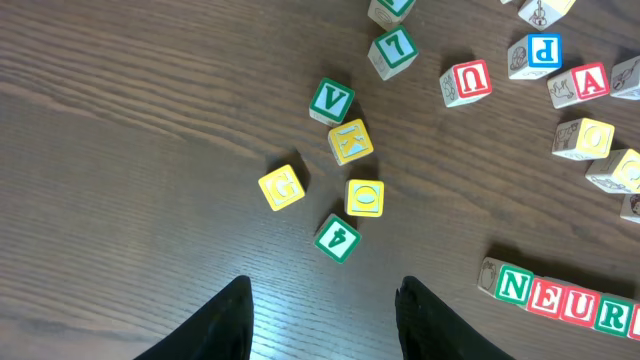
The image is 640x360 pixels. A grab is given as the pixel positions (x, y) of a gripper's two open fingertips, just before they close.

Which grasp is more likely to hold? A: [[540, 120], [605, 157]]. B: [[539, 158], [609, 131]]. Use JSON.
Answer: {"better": "B", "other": "blocked"}

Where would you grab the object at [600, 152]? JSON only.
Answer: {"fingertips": [[563, 166], [579, 116]]}

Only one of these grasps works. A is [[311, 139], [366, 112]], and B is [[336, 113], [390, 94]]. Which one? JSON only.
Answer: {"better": "A", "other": "finger_hits_object"}

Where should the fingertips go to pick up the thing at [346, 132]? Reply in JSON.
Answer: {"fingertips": [[311, 134], [365, 113]]}

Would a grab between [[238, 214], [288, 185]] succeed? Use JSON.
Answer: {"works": false, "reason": "finger_hits_object"}

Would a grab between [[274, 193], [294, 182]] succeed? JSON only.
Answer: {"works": false, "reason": "too_narrow"}

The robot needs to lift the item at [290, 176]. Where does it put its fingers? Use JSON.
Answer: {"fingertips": [[258, 200], [310, 174]]}

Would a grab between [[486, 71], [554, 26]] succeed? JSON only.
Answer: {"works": false, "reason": "blocked"}

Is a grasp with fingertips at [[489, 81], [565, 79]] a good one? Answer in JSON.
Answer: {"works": false, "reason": "blocked"}

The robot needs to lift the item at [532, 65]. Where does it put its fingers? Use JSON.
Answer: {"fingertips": [[533, 31], [533, 92]]}

